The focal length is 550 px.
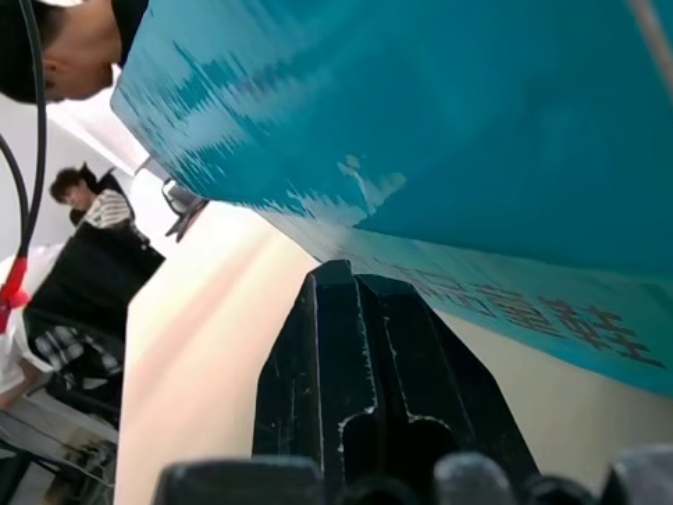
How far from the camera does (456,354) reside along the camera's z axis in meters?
0.07

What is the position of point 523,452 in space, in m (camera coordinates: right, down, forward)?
(0.021, 0.023, 0.062)

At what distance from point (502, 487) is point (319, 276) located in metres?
0.04

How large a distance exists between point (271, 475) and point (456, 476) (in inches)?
0.67

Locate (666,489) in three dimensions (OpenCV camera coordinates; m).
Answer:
(0.028, 0.020, 0.047)

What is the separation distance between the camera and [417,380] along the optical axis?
0.222ft

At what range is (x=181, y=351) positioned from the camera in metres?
0.41

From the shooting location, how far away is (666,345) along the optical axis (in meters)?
0.09

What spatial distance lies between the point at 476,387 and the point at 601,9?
0.146ft

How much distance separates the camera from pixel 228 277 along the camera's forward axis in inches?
17.14

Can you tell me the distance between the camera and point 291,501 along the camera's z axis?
0.153 feet

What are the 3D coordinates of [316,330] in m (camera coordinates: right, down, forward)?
(-0.003, 0.010, 0.073)

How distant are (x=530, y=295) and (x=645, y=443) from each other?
4.4 centimetres

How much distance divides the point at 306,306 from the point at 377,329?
0.036ft

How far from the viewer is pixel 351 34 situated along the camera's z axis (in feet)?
0.26

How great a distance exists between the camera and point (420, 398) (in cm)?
6.6

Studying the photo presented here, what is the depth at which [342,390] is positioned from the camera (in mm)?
65
